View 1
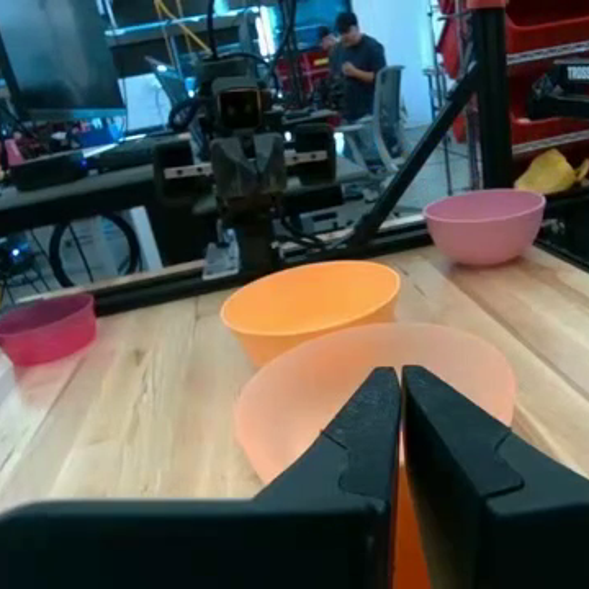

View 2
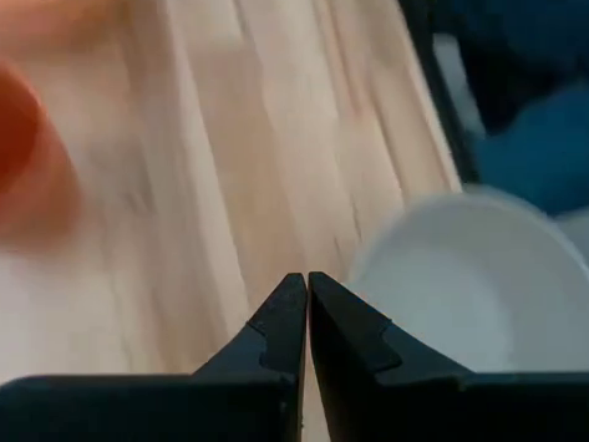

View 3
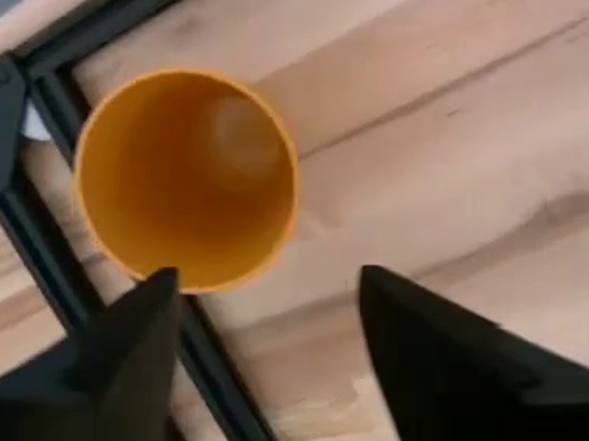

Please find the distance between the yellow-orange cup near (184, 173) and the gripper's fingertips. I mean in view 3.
About 0.154 m straight-line.
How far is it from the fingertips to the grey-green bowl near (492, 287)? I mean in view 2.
roughly 0.245 m
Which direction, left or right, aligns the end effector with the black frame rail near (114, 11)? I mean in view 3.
I'm going with left.
